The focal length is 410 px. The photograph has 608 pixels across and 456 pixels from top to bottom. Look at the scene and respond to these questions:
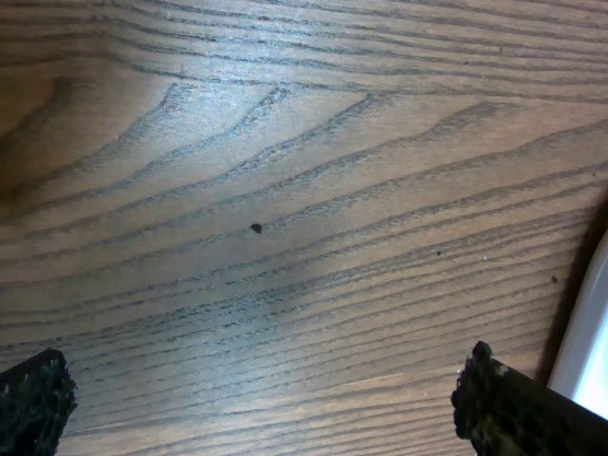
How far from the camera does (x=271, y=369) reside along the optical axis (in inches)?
6.40

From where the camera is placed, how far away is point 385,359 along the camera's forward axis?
18.3cm

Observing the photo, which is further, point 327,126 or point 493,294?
point 493,294

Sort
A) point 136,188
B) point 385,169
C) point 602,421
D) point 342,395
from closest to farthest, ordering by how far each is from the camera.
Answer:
1. point 602,421
2. point 136,188
3. point 385,169
4. point 342,395

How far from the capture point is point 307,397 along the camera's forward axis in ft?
0.571

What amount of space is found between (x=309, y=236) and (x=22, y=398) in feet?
0.324

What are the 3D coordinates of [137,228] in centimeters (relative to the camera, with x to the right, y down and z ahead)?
(-5.3, 0.0, 12.7)

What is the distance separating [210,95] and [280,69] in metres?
0.023

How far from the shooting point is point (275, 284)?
0.496ft

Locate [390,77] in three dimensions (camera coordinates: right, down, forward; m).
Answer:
(0.029, -0.051, 0.142)

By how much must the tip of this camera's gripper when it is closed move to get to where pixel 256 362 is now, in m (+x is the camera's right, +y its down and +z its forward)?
(-0.011, 0.019, 0.064)

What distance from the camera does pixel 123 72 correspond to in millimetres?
112

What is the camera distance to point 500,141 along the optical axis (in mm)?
168

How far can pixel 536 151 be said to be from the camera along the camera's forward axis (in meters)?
0.176

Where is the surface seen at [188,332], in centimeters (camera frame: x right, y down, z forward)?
(-4.2, 3.7, 14.4)

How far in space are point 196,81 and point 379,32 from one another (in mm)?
62

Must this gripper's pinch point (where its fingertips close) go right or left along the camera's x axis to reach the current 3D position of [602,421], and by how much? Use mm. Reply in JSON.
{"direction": "right", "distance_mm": 56}

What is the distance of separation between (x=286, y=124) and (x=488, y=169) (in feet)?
0.287

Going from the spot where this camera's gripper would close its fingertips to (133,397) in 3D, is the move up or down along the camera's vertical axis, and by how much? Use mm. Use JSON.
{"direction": "down", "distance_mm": 28}

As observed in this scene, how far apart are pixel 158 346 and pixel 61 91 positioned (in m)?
0.088

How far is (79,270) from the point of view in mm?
124

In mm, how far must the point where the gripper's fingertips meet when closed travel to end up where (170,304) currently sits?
59

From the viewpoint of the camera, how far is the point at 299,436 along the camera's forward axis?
179mm

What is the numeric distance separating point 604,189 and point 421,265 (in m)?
0.099

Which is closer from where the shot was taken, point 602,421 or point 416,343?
point 602,421

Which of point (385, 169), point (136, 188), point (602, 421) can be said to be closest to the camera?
point (602, 421)

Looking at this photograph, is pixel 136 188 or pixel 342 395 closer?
pixel 136 188
